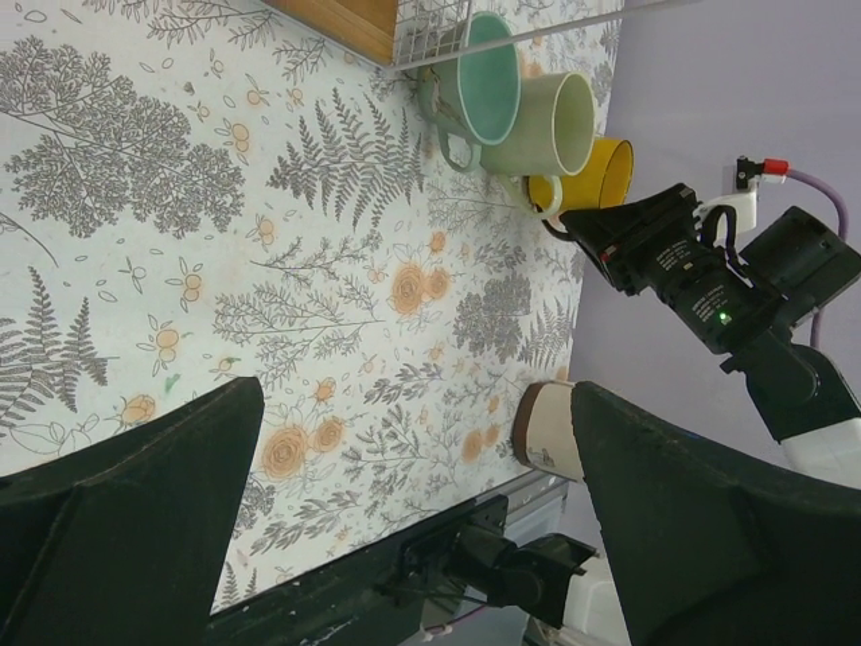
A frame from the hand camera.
Would shoving the yellow mug at pixel (599, 187) rightward bring it closer to the middle of the picture?
No.
Which side border of the image, right or left, has less space between it and the yellow mug at pixel (599, 187)?
Right.
Which of right or left would make the claim 'the teal cup at pixel (476, 81) isn't on the gripper's ___' a lie, judging by the camera view?
Right.
